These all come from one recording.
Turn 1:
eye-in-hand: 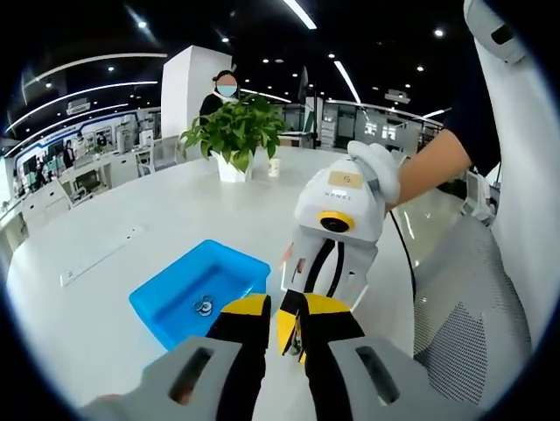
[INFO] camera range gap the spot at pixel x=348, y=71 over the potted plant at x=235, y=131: 280.8 cm
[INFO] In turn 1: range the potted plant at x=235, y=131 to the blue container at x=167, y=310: 50.3 cm
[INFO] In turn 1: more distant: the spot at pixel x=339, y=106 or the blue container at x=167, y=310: the spot at pixel x=339, y=106
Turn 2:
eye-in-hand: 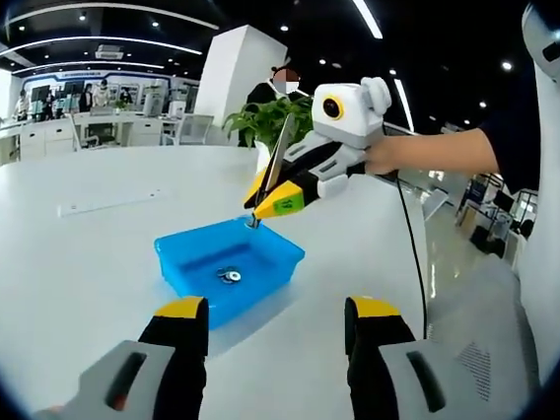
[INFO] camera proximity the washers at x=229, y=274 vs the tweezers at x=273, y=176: the tweezers
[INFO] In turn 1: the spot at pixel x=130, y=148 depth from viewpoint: 221.3 cm
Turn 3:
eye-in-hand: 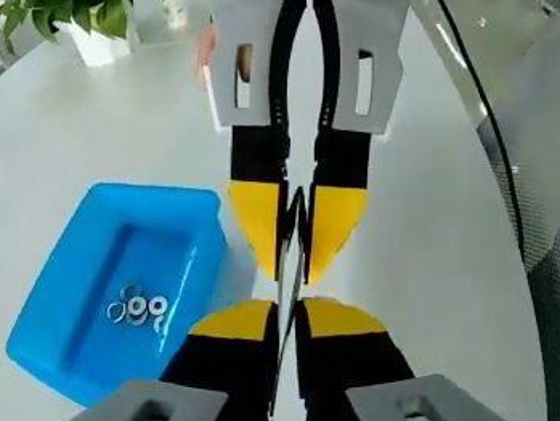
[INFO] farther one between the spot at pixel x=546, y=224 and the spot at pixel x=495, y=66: the spot at pixel x=495, y=66
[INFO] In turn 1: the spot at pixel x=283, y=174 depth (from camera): 82.7 cm
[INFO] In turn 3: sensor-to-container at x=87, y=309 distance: 23.6 cm
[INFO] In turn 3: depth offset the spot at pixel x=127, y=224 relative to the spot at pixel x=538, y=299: 7.4 cm
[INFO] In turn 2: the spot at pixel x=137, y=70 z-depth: 373.6 cm
